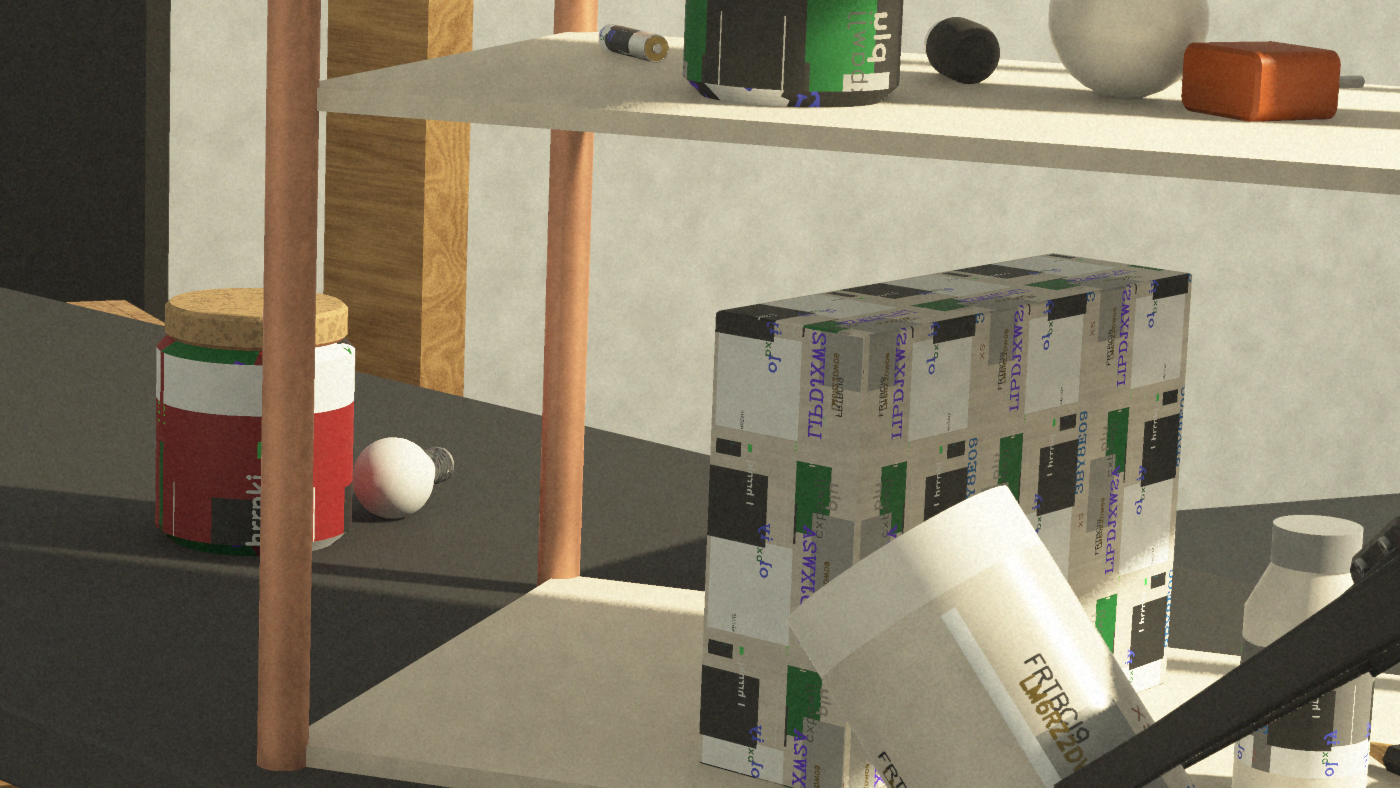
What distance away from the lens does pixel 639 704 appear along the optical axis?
1245 mm

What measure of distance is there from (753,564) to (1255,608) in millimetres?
169

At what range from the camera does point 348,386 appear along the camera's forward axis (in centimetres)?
148.6

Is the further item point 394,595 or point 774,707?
point 394,595

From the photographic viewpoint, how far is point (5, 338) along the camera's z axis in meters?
1.96

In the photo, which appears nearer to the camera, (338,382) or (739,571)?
(739,571)

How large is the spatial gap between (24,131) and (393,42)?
0.46 m

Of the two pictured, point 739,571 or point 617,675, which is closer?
point 739,571

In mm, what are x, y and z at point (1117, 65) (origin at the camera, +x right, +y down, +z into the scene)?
(145, -114, 1178)

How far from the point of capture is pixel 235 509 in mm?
1463

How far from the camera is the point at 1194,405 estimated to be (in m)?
5.08

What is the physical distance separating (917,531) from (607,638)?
2.057 ft

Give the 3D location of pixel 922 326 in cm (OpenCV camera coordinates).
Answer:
(7.4, -2.3, 113.4)

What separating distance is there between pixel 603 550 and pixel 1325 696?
0.46m

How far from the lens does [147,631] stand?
4.419 ft

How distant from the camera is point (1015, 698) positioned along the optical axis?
708 mm

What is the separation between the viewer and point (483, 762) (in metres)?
1.17
